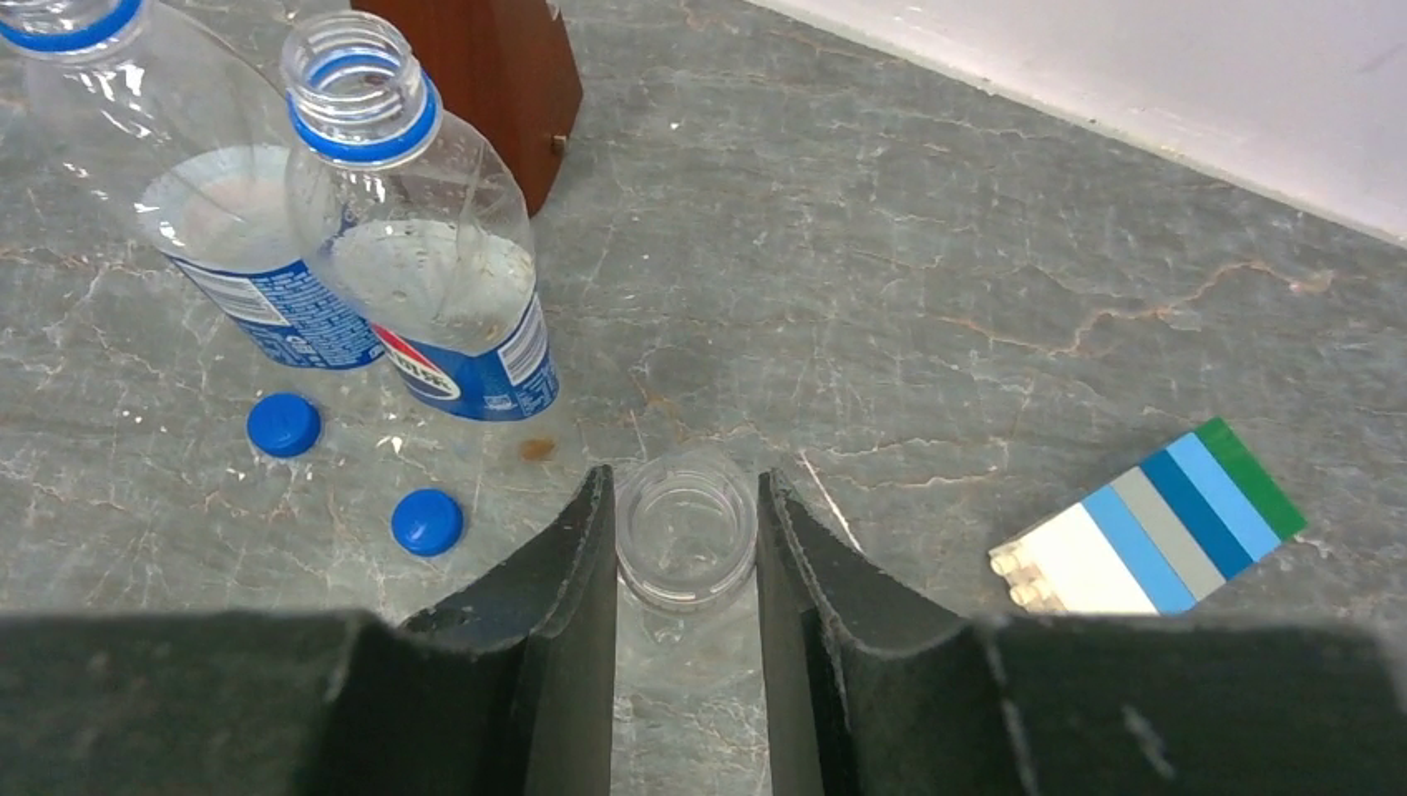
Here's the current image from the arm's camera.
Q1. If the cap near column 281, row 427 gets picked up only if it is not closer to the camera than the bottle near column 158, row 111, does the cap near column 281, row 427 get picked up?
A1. yes

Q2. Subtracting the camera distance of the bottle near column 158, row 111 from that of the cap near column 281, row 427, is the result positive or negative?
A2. positive

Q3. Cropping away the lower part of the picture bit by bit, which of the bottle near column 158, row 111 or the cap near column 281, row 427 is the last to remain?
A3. the bottle

